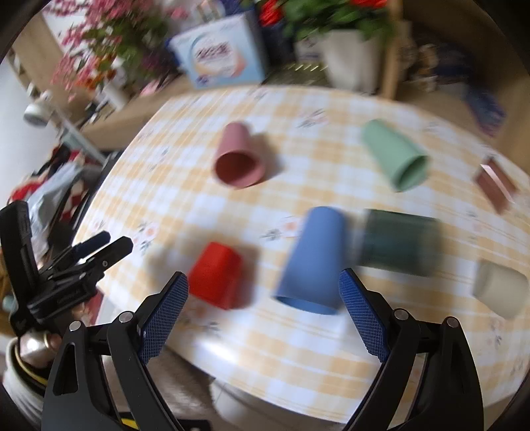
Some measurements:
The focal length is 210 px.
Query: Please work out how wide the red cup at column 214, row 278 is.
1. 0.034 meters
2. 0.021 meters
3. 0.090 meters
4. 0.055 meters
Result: 4
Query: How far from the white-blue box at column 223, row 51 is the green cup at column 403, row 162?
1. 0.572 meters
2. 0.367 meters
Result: 1
